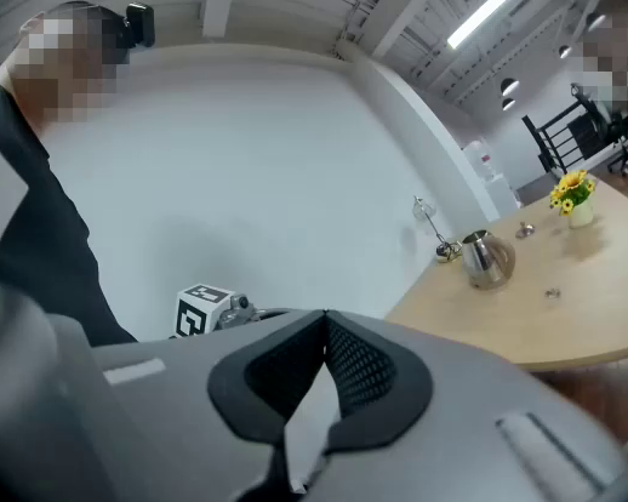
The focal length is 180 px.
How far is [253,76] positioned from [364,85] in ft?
3.553

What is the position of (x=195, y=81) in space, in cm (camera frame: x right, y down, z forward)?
(-72.3, -95.0, 70.1)

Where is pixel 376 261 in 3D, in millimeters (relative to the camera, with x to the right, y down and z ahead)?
(298, 54, 853)

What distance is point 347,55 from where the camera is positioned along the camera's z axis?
4.023 feet

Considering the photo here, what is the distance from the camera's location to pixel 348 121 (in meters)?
1.079

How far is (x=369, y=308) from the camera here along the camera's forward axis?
775 millimetres

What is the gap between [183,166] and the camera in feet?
2.005

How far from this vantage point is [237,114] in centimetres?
75.9

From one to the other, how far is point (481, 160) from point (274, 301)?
230.7 centimetres

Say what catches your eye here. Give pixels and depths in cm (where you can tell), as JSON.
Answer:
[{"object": "tea bag", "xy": [553, 295]}, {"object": "teapot", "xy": [486, 258], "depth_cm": 44.9}]

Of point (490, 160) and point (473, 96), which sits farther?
point (473, 96)

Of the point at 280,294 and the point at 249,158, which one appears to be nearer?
the point at 280,294

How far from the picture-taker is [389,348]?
0.072m

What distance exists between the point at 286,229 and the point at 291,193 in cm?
17.5

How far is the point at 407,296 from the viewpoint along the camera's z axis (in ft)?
2.697

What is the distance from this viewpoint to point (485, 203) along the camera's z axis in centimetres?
115.9

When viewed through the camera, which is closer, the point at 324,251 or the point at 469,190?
the point at 324,251

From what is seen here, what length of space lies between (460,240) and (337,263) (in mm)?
852
